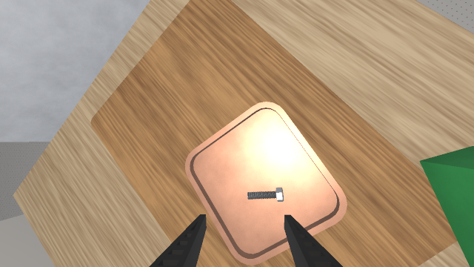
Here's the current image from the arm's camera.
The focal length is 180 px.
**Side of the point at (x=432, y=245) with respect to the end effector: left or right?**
right

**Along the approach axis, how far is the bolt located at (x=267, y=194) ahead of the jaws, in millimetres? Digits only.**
94

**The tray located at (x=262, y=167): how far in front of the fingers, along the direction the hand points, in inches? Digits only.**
4.4

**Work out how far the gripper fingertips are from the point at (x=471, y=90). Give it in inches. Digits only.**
11.0

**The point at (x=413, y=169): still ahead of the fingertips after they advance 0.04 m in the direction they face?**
yes

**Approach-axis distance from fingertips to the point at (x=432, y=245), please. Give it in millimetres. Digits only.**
62

